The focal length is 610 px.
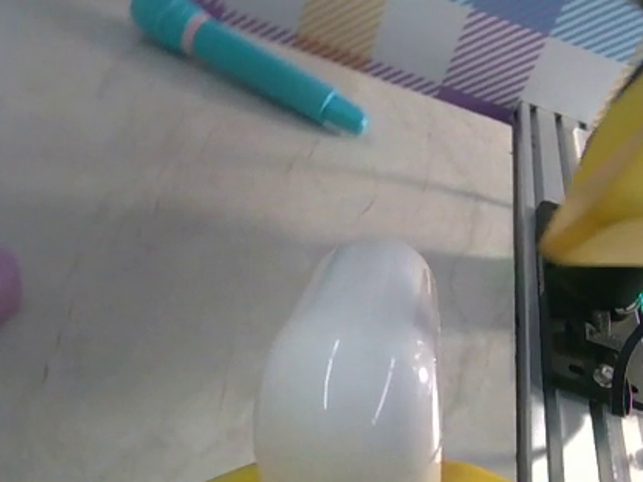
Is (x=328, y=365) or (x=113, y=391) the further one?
(x=113, y=391)

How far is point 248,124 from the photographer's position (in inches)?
19.74

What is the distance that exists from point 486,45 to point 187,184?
40.1 centimetres

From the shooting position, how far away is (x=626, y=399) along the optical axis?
0.354m

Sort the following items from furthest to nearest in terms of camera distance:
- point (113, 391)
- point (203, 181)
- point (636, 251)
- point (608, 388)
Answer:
point (203, 181), point (608, 388), point (113, 391), point (636, 251)

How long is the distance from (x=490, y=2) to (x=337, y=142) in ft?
0.867

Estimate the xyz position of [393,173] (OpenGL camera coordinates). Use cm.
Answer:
(5.9, 5.5, -49.9)

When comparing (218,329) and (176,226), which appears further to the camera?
(176,226)

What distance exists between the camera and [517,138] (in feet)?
2.050

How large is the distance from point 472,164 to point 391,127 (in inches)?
3.17

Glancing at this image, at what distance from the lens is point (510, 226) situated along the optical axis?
0.481 metres

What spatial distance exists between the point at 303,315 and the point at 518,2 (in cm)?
65.0

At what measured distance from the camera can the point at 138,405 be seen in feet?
0.937

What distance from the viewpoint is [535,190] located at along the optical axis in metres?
0.537

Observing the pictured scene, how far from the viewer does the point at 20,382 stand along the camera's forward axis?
28.1cm

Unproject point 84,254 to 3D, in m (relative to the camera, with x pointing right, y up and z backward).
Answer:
(-0.134, -0.008, -0.351)

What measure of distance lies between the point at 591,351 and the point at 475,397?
3.82 inches

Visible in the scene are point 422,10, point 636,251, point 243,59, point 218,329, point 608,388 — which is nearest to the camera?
point 636,251

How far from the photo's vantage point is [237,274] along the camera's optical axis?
0.368m

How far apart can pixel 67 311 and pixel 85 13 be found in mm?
374

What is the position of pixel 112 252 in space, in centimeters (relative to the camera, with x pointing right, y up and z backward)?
(-12.1, -0.7, -35.8)

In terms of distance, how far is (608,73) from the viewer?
646 mm

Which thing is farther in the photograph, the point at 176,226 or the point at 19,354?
the point at 176,226
